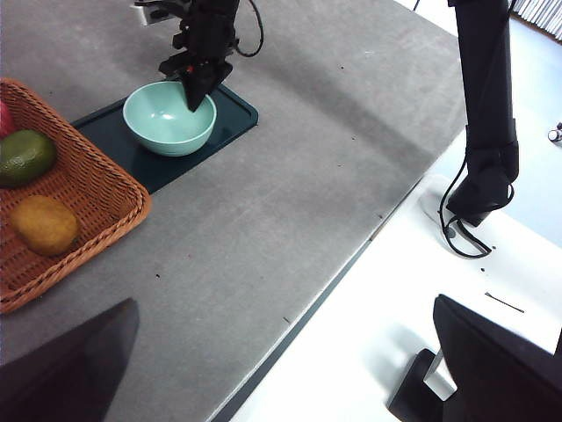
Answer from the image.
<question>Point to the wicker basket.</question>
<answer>(97, 188)</answer>
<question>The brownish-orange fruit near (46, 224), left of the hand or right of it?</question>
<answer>left</answer>
